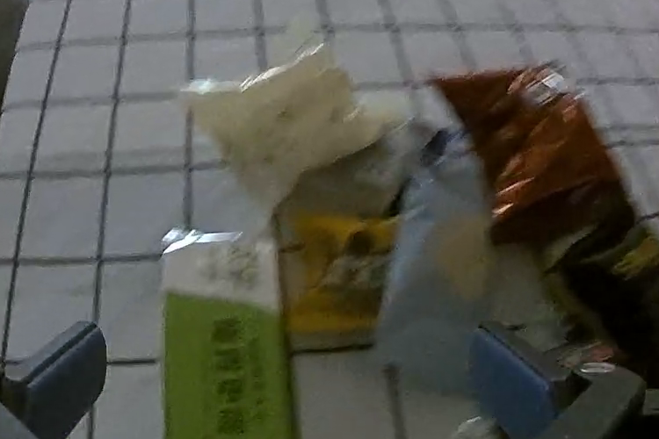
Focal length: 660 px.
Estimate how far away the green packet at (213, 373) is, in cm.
23.4
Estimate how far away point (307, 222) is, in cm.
26.8
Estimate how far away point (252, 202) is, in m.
0.297
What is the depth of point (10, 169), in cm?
30.4
